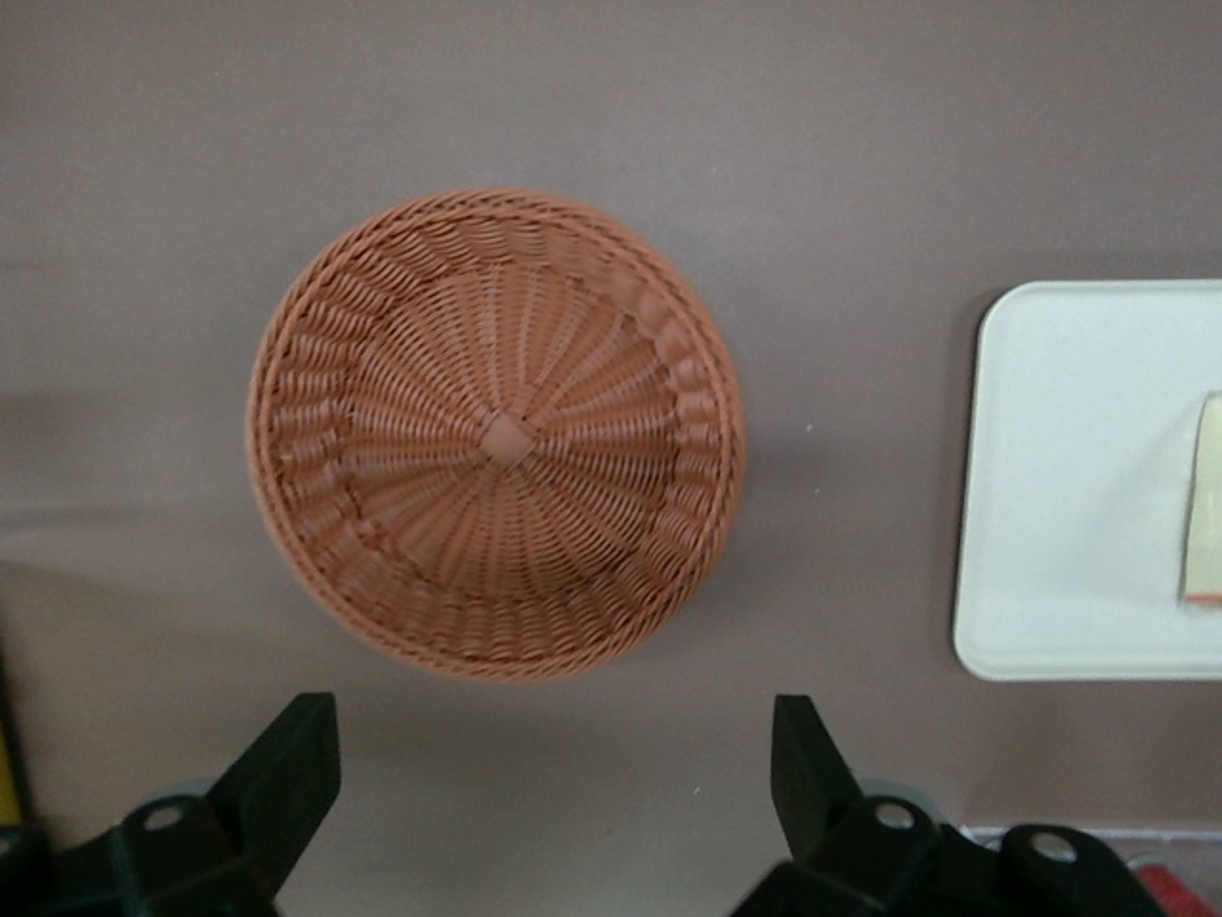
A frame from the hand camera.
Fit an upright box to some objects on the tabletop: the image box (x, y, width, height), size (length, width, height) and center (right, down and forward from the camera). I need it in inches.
1. brown wicker basket: [248, 189, 497, 491]; [11.2, 11.0, 2.4]; [-2.7, -0.4, 18.1] in

